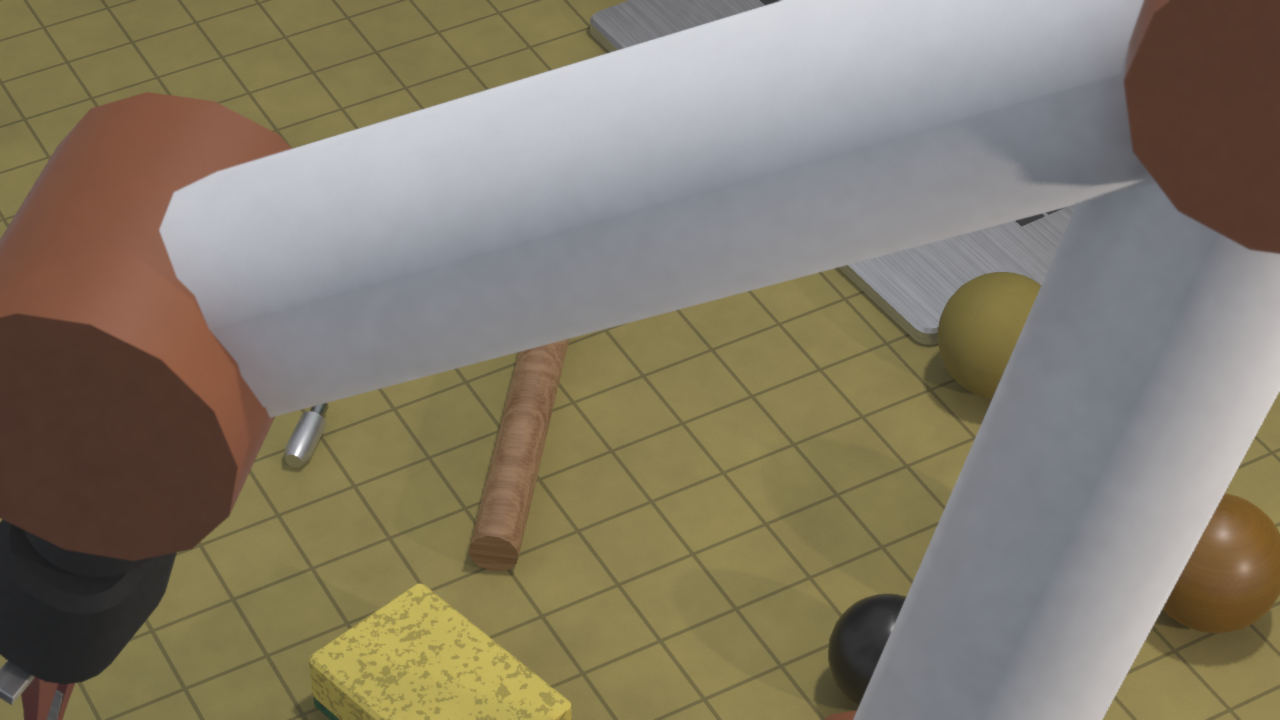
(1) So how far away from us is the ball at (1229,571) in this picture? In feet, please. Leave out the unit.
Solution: 4.1
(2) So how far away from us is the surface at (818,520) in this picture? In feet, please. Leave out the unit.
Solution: 4.5
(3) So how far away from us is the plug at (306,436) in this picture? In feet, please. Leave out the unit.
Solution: 4.6
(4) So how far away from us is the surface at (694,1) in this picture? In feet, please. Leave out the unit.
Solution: 5.5
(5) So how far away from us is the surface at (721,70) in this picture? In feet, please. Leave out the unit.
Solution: 2.5
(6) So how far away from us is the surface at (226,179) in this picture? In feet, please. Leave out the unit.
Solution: 2.8
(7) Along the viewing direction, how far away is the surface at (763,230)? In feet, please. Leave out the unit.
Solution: 2.5
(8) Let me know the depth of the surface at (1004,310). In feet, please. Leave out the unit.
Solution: 4.5
